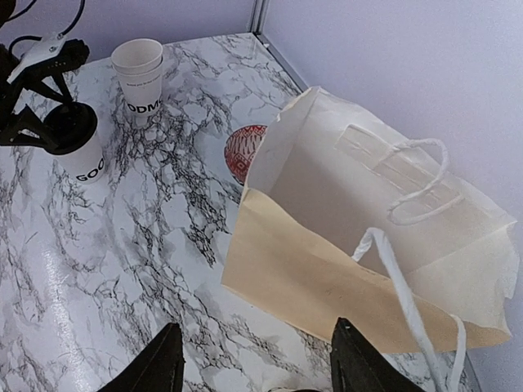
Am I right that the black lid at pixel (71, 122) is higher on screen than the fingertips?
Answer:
Yes.
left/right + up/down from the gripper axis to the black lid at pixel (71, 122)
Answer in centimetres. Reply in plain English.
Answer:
The alignment correction needed for the black lid at pixel (71, 122) in gripper coordinates is 24.4 cm left and 3.7 cm up.
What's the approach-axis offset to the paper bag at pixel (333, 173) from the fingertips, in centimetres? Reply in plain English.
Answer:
The along-axis distance from the fingertips to the paper bag at pixel (333, 173) works out to 17.2 cm.
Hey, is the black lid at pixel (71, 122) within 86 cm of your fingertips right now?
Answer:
Yes
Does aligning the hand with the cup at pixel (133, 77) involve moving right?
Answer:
No
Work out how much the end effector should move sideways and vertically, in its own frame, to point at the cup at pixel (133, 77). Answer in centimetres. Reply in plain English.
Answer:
To line the gripper up with the cup at pixel (133, 77) in its own frame, it should move 19.1 cm left and 8.1 cm up.
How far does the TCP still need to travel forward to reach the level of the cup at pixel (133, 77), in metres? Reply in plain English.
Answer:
Ignoring sideways offset, the cup at pixel (133, 77) is ahead of the fingertips along the approach axis by 0.373 m.
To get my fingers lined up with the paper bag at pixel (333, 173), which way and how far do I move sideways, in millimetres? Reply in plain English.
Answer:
The TCP must translate sideways to align with the paper bag at pixel (333, 173), by 71 mm right.
